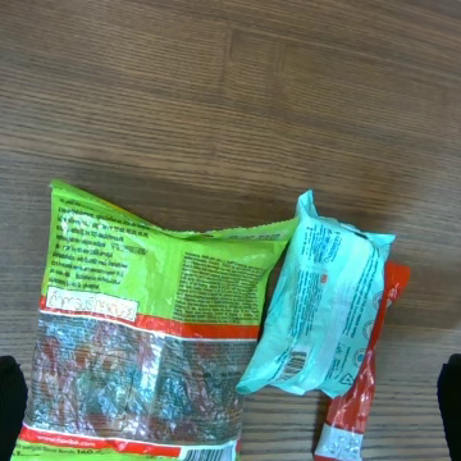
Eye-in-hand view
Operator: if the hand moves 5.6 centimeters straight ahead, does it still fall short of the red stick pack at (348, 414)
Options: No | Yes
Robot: Yes
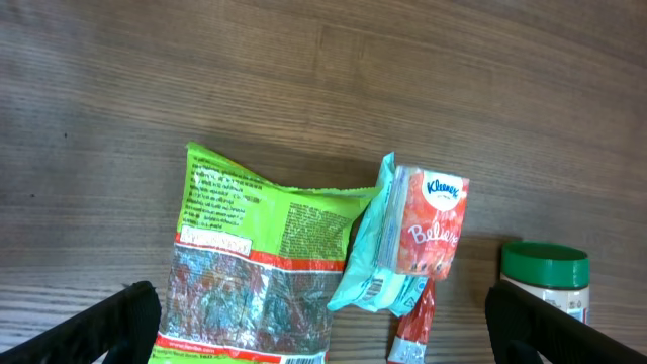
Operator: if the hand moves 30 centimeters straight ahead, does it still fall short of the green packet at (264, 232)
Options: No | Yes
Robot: No
